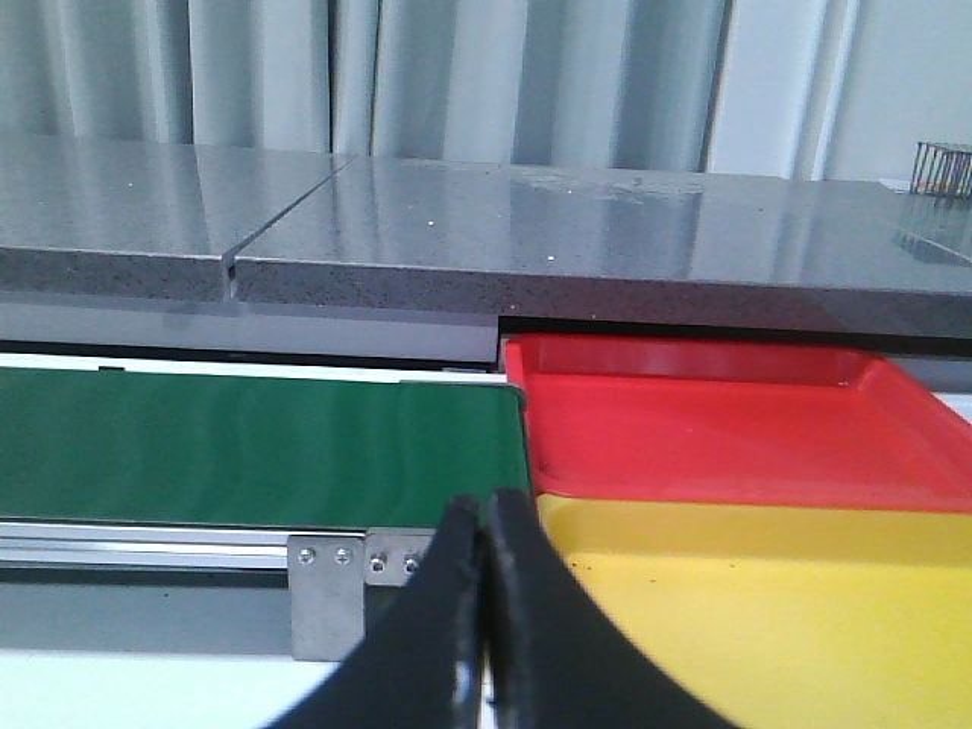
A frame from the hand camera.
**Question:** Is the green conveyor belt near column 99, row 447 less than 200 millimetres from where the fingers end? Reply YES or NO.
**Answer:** NO

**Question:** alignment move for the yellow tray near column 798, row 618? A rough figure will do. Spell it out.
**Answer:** one hundred fifty-six millimetres right, then one hundred ninety-two millimetres down

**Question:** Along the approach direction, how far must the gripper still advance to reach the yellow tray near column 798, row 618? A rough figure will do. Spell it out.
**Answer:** two hundred thirteen millimetres

